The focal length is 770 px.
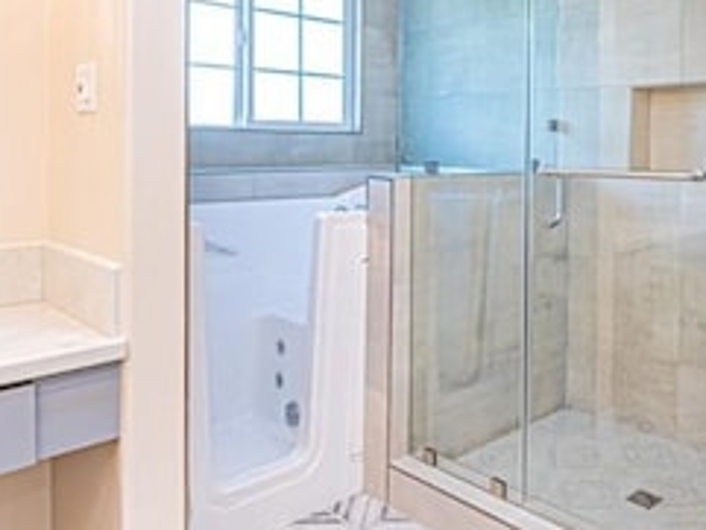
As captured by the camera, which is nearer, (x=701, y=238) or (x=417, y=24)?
(x=701, y=238)

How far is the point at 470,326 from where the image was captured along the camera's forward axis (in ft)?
9.05

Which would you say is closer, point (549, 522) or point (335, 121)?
point (549, 522)

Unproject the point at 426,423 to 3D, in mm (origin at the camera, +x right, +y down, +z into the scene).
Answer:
(266, 511, 2632)

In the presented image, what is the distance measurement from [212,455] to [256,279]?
0.61 m

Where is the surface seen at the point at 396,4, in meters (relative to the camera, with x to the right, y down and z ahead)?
(0.23, -1.31, 3.76)

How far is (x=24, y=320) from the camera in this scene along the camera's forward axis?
197cm

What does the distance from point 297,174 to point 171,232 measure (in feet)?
5.81

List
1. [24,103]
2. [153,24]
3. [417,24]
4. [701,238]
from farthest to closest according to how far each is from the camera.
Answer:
1. [417,24]
2. [701,238]
3. [24,103]
4. [153,24]

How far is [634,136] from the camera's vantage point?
2661 mm

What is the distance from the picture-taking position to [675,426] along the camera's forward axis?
2.66 metres

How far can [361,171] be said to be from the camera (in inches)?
148

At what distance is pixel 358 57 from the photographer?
3719 millimetres

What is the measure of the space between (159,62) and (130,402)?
71cm

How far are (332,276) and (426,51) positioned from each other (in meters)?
1.18

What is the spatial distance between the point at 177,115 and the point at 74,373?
555 millimetres

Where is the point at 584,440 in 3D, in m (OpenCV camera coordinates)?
(0.84, 0.62, 2.74)

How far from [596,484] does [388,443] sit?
0.68 metres

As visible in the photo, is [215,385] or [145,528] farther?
[215,385]

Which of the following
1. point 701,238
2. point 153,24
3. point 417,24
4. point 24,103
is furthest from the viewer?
point 417,24

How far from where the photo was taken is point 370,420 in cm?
267

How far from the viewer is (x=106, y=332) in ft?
5.84

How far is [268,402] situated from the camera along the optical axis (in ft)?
9.33
